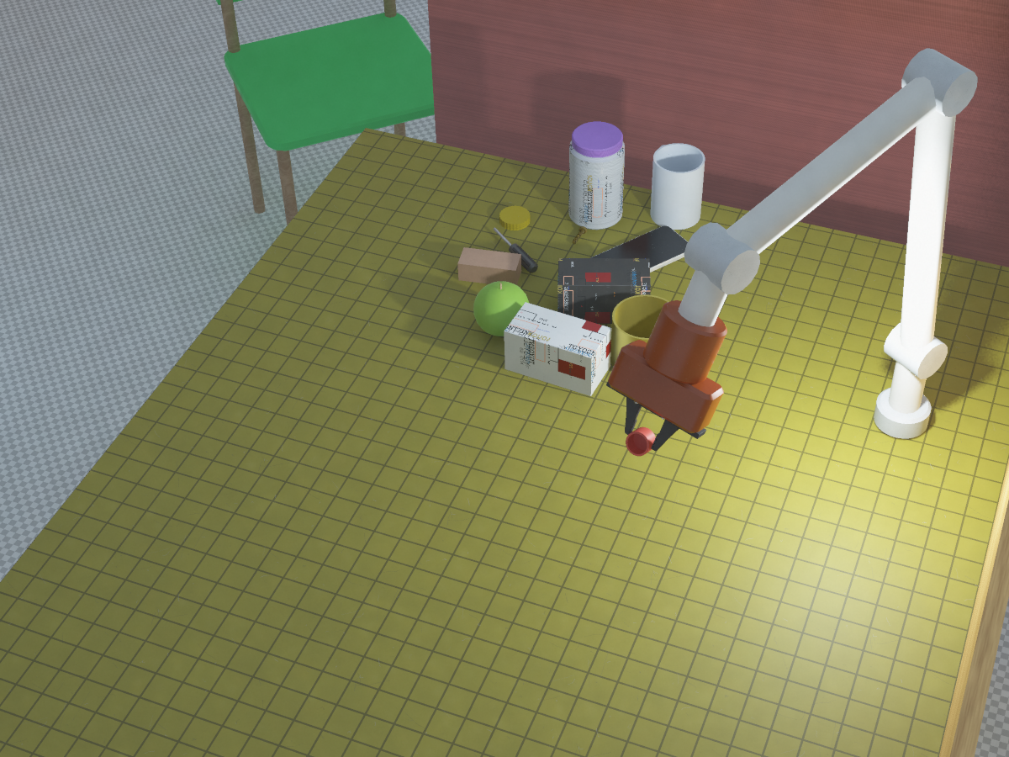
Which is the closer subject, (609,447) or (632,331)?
(609,447)

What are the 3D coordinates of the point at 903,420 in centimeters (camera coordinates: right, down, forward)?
(51.4, 5.4, 203.4)

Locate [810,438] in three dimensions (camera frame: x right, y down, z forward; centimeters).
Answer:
(40.0, 7.8, 206.1)

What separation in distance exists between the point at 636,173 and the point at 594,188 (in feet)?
1.660

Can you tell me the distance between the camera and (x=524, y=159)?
113.99 inches

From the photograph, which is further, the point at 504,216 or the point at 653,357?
the point at 504,216

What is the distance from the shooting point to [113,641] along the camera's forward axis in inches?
72.64

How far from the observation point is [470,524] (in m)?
1.965

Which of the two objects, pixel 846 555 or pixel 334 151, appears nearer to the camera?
pixel 846 555

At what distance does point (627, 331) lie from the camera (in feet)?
7.192

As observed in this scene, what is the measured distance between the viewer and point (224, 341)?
2225mm

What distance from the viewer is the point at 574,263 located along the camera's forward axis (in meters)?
2.221

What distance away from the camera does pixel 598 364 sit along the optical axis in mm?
2114

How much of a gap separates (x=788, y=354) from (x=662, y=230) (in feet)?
1.019

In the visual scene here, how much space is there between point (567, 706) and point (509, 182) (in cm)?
98.6

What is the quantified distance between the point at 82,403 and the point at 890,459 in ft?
6.578

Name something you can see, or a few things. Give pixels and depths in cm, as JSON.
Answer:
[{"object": "cap", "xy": [640, 441], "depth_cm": 173.5}, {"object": "mug", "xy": [677, 186], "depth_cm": 233.2}]

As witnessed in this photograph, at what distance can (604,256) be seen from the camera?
2.330m
